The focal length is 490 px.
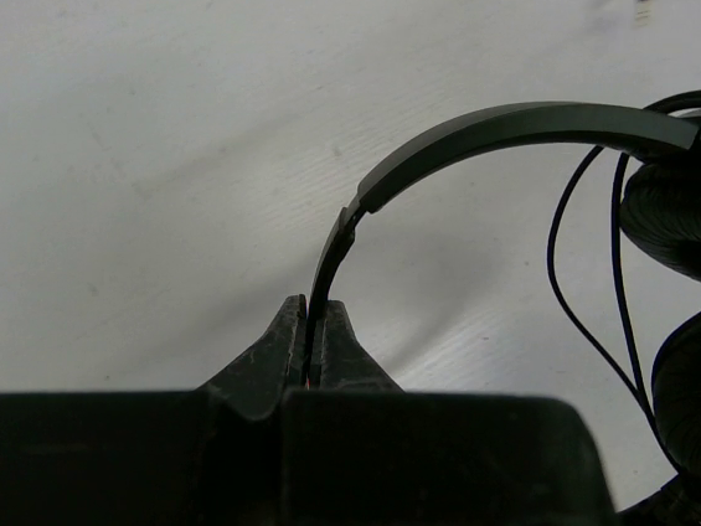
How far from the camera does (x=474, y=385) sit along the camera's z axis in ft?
1.022

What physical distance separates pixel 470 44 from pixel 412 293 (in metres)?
0.162

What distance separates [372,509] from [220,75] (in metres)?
0.297

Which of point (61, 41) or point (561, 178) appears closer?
point (61, 41)

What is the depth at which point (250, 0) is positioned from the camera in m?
0.288

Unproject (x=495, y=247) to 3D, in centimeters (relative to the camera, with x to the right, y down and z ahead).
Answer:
(9.2, -1.0, 31.2)

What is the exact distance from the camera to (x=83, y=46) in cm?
27.5

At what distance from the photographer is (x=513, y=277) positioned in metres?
0.314

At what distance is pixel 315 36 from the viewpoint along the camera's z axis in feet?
0.965

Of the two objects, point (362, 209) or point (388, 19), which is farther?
point (388, 19)

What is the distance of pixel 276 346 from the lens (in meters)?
0.103

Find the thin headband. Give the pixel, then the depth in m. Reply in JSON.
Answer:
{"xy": [506, 128], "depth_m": 0.110}

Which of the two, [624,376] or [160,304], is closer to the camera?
[160,304]

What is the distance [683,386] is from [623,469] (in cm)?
20.3

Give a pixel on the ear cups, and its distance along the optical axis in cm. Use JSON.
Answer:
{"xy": [691, 209], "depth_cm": 12.2}

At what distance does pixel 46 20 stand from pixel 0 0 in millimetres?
27

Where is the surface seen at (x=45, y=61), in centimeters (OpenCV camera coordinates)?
(-17.7, -11.7, 27.2)

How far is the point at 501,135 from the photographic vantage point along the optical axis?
0.361 feet

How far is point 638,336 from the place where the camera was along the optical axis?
1.073 ft
